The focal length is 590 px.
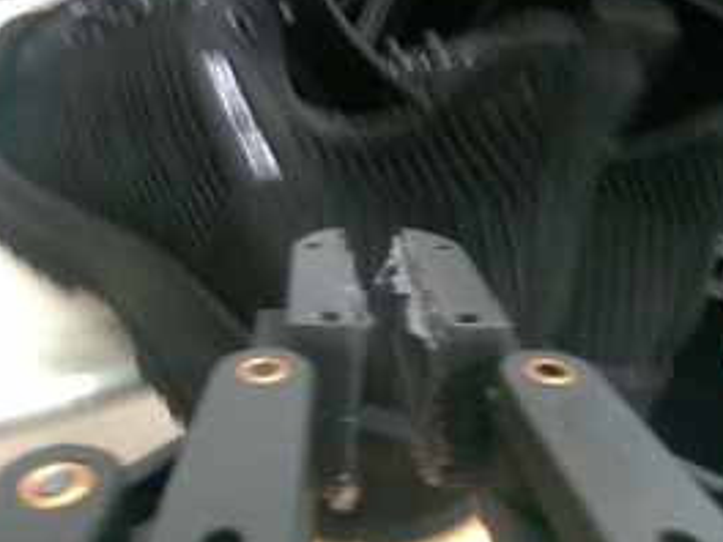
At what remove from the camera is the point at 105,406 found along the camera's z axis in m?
0.38

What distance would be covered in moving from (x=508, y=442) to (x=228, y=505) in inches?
1.44

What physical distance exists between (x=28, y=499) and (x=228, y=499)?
0.068ft

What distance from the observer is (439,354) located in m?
0.08

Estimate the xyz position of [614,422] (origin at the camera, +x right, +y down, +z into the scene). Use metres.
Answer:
(0.028, 0.017, 0.068)

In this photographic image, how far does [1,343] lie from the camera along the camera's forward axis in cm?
37.6

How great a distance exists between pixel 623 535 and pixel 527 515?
20mm

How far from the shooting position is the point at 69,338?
0.40 metres

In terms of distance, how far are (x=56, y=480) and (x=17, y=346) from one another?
378 millimetres

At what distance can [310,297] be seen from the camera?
93 millimetres

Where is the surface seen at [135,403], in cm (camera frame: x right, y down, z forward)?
(-15.2, 8.9, 38.9)

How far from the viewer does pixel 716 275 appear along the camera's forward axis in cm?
23.0

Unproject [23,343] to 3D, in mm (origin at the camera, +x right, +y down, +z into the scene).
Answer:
(-227, 49, 383)

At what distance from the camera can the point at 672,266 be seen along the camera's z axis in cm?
18.1

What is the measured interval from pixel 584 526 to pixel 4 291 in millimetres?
447

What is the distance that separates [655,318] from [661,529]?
0.14 meters

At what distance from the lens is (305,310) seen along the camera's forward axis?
0.09 meters

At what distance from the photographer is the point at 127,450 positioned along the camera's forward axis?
0.36 meters
